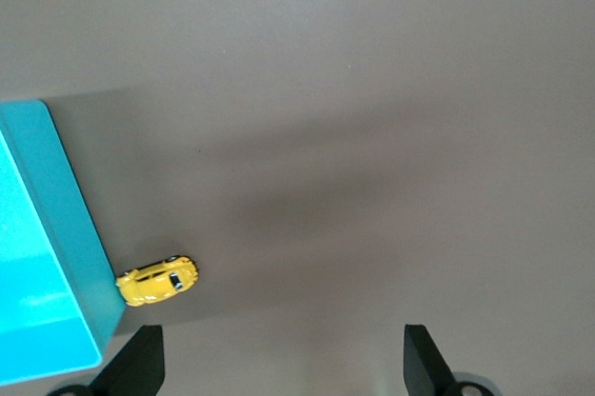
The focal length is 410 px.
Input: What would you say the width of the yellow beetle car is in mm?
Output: 50 mm
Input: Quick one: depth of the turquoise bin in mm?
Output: 573 mm
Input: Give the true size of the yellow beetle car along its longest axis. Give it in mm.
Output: 109 mm
